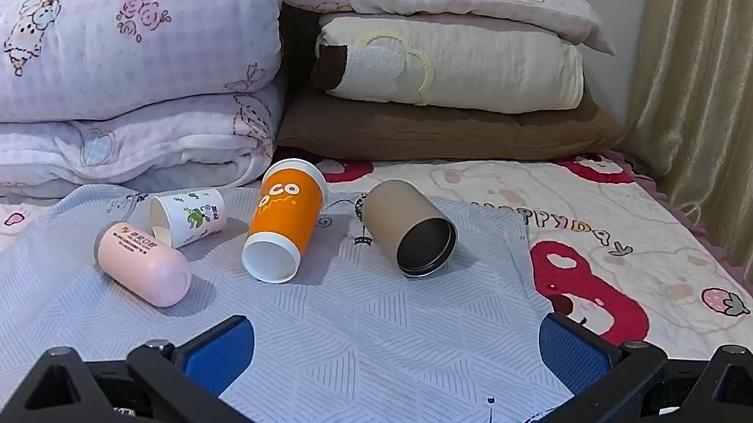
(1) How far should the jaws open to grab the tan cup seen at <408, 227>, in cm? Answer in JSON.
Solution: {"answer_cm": 7}
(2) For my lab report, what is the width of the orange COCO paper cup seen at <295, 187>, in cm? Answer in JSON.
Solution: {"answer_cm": 7}
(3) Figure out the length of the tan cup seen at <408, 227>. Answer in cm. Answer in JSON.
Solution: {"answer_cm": 12}
